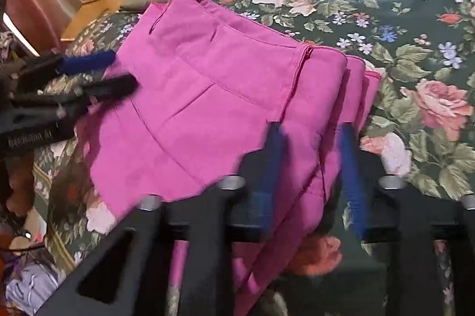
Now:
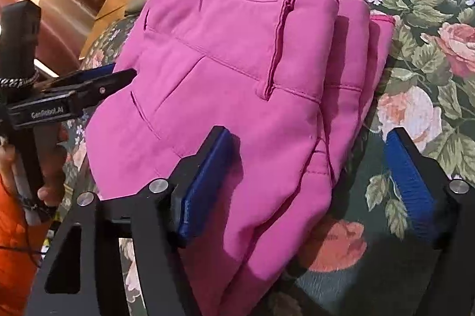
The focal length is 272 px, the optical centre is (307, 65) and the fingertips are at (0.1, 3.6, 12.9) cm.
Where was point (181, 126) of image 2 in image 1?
[188, 144]
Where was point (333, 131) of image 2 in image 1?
[327, 162]
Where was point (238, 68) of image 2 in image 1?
[250, 99]
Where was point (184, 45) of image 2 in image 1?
[192, 68]
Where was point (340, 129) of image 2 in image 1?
[333, 162]
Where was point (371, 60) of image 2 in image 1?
[360, 109]
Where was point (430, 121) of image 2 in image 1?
[401, 161]
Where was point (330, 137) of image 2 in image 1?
[325, 167]
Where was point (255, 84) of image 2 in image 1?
[266, 115]
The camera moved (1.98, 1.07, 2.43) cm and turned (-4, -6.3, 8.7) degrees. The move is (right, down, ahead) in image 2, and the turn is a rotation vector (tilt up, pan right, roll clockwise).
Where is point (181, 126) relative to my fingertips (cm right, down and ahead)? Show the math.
Same point in image 1: (188, 144)
Lens distortion: significant, but it mostly cancels in the depth
Corrected for the turn = (188, 144) rotated by (4, 6.3, -8.7) degrees = (235, 135)
Parallax in x = 235 - 181 = 54 px
Pixels from centre = 235 - 307 = -72 px
Depth = (focal length · move right - pixels from centre · move ahead) / parallax = (272 · 1.98 - (-72) · 2.43) / 54 = (538.56 - (-174.96)) / 54 = 713.52 / 54 = 13.2 cm
Right of the camera ≈ -6.8 cm
Down from the camera ≈ 3.2 cm
From the fingertips = (right, down, depth) - fingertips = (-6.8, 3.2, 13.2) - (0.1, 3.6, 12.9) = (-6.9, -0.4, 0.3) cm
Would closing now pinch that exact spot? no
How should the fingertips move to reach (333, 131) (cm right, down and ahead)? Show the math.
Same point in image 1: (327, 162)
Lens distortion: small
Corrected for the turn = (327, 162) rotated by (4, 6.3, -8.7) degrees = (370, 136)
Parallax in x = 370 - 333 = 37 px
Pixels from centre = 370 - 307 = 63 px
Depth = (focal length · move right - pixels from centre · move ahead) / parallax = (272 · 1.98 - 63 · 2.43) / 37 = (538.56 - 153.09) / 37 = 385.47 / 37 = 10.4 cm
Right of the camera = (x - centre x) · depth / focal length = (333 - 307) · 10.4 / 272 = 1.0 cm
Down from the camera = (y - centre y) · depth / focal length = (131 - 65) · 10.4 / 272 = 2.5 cm
From the fingertips = (right, down, depth) - fingertips = (1.0, 2.5, 10.4) - (0.1, 3.6, 12.9) = (0.9, -1.1, -2.5) cm
Would closing now pinch that exact spot? maybe
